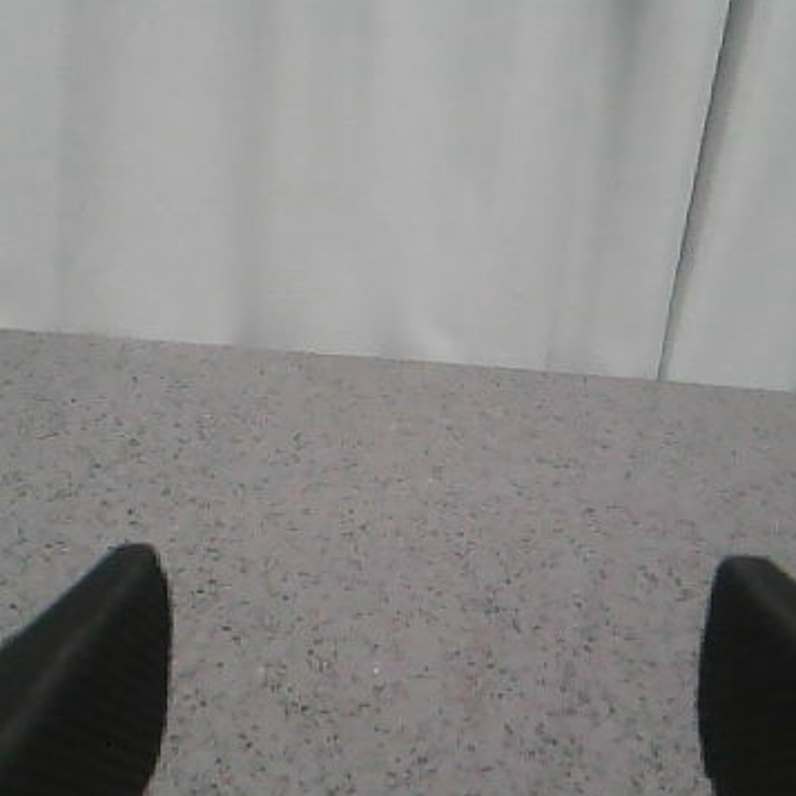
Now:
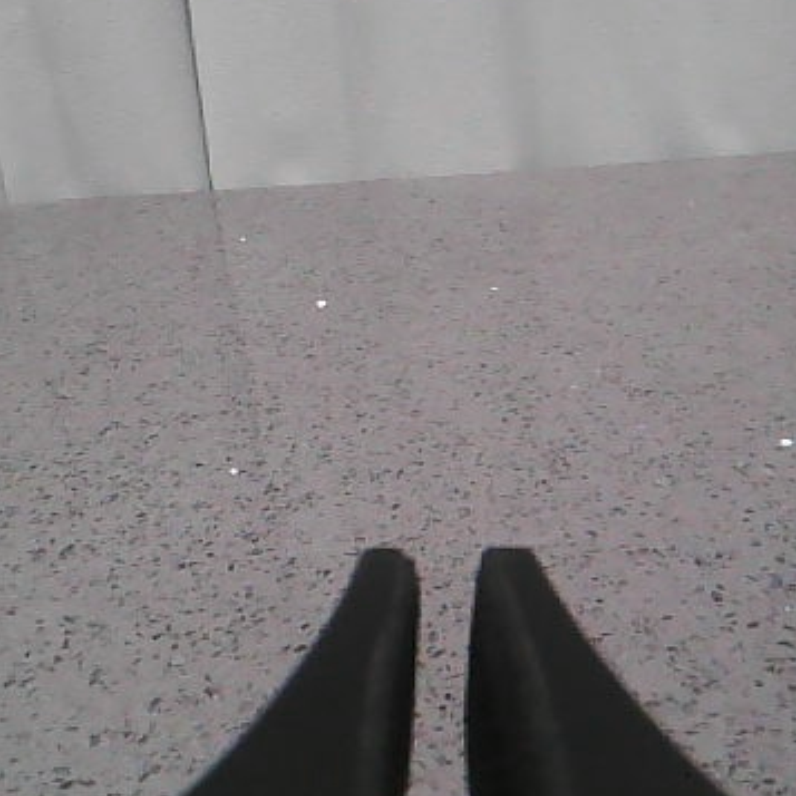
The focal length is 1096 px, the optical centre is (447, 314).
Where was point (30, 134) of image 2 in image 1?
out of view
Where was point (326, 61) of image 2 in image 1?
[42, 207]
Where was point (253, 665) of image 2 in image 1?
out of view
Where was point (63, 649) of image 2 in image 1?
out of view
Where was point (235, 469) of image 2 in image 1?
out of view
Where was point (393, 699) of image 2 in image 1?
on the gripper
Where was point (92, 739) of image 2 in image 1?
out of view
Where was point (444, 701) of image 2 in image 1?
out of view
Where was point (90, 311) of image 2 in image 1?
out of view
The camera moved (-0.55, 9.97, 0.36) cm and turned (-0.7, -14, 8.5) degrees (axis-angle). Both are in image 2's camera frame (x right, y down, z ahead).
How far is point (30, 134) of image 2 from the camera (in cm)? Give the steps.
Same point in image 1: out of view, so can't triangulate
Estimated depth: about 63.9 cm
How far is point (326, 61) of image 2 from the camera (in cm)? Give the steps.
Same point in image 1: (42, 207)
Lens distortion: small
Corrected for the turn = (42, 207) rotated by (0.7, 14, -8.5) degrees = (314, 238)
Disparity in y = 238 - 61 = 177 px
Pixels from centre = 238 - 314 = -76 px
Depth = (focal length * move down - pixels from centre * move ahead) / disparity = (1096 * 9.97 - (-76) * 0.36) / 177 = (10927.12 - (-27.36)) / 177 = 10954.48 / 177 = 61.9 cm
